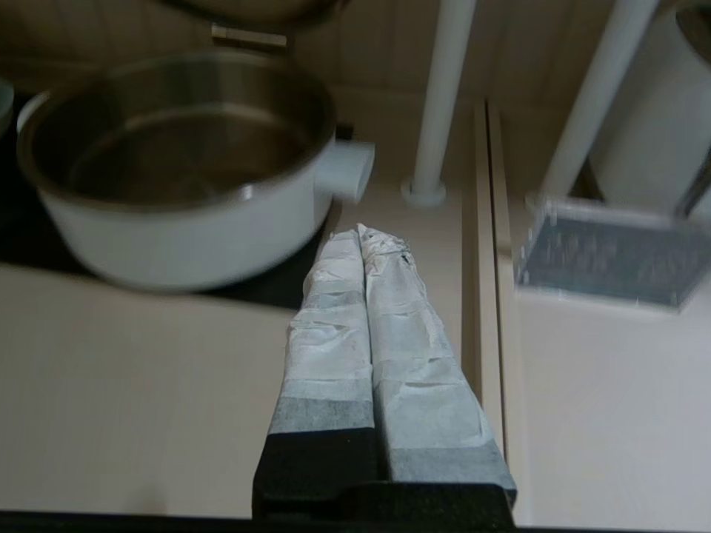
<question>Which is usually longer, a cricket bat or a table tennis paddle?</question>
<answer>A cricket bat is usually longer than a table tennis paddle.</answer>
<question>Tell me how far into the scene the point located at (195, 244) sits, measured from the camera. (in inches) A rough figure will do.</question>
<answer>About 17 inches.</answer>
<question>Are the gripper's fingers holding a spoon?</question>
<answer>No, they're empty.</answer>
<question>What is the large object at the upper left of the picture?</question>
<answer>A white cooking pot.</answer>
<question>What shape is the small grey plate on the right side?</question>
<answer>Rectangular.</answer>
